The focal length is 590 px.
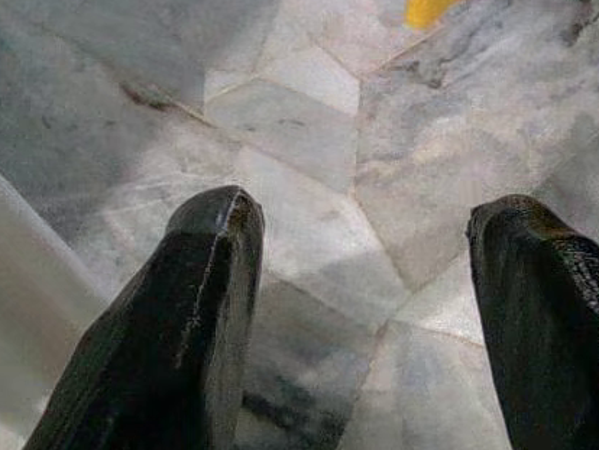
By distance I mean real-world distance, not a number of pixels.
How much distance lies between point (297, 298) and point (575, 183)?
45.1cm

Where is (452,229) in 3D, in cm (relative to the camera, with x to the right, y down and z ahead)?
(21.2, 0.6, 80.3)

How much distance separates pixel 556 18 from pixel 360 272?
23.70 inches

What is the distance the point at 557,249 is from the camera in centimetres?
7.2

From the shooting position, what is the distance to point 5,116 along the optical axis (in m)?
0.84

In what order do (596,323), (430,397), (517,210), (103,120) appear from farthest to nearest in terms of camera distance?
(103,120) → (430,397) → (517,210) → (596,323)

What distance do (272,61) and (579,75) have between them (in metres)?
0.51

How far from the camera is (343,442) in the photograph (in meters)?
0.68

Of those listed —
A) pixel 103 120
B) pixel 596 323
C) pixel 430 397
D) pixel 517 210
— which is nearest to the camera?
pixel 596 323

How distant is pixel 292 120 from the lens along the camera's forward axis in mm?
861

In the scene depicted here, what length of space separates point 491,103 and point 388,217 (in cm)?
27.1

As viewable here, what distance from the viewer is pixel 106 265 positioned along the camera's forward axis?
75.2cm

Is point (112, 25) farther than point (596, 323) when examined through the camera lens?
Yes

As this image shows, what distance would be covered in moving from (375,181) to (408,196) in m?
0.05

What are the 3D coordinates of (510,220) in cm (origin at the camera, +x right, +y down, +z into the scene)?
(3.2, -0.1, 8.6)

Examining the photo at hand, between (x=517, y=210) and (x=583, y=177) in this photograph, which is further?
(x=583, y=177)

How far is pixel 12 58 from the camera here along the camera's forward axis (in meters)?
0.88

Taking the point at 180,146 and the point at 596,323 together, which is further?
the point at 180,146

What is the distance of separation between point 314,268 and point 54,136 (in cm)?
41.3

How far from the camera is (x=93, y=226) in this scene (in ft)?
2.54

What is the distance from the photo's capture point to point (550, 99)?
35.84 inches

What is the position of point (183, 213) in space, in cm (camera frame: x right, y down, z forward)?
(-1.7, -0.2, 8.6)

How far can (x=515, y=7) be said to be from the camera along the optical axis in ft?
3.25
